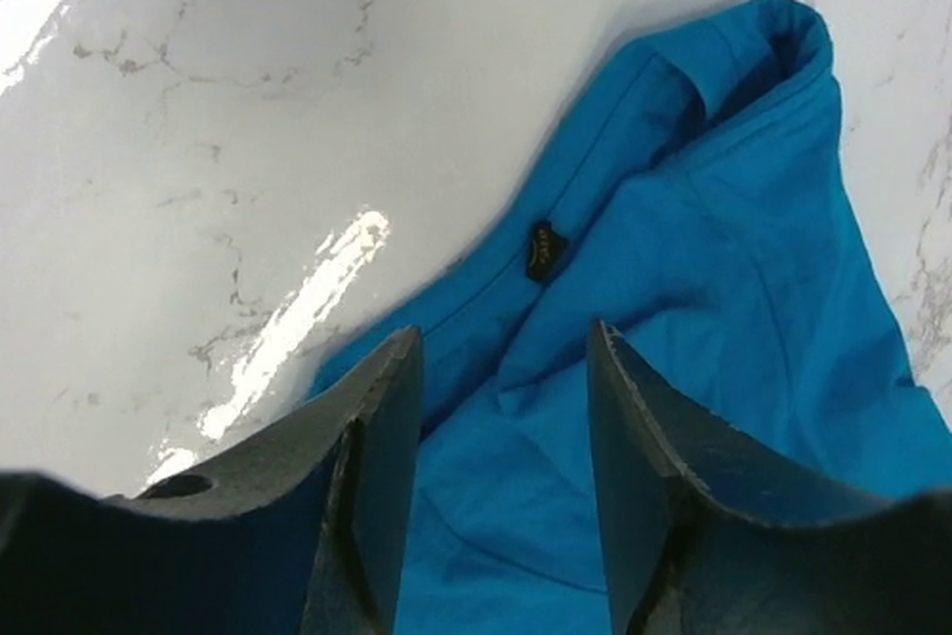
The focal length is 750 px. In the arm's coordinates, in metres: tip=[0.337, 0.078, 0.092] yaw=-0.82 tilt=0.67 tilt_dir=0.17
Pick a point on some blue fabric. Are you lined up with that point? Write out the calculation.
Blue fabric: at (685, 178)
Where the gripper would land if lowered vertically: (392, 232)
Offset right in the image ≈ 0.086 m
Offset up in the image ≈ 0.013 m
Image right, in the arm's axes = (cos(yaw), sin(yaw)) = (cos(-0.82), sin(-0.82)) = (0.682, -0.731)
Image up, in the arm's axes = (-sin(yaw), cos(yaw)) = (0.731, 0.682)
Move = offset right × image right + offset up × image up = 0.086 × (0.682, -0.731) + 0.013 × (0.731, 0.682) = (0.068, -0.054) m
New position = tip + move = (0.337, 0.078) + (0.068, -0.054) = (0.405, 0.024) m
Distance to move = √(0.068² + (-0.054)²) = 0.087 m
Lined up (within 0.02 m)? 0.087 ≥ 0.02, so no
